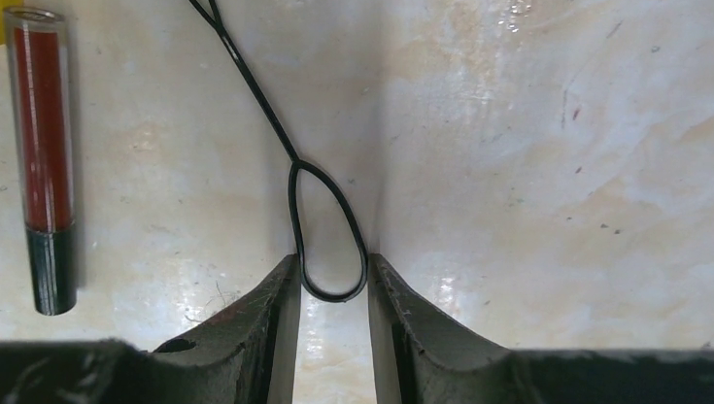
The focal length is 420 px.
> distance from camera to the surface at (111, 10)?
11.0cm
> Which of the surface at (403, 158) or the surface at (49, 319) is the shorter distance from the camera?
the surface at (403, 158)
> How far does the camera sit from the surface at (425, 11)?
11.0cm
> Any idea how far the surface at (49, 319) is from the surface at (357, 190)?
14.1cm
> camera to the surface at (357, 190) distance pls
13.7cm
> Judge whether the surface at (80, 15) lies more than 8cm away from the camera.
yes
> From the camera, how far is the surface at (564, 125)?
12.5cm
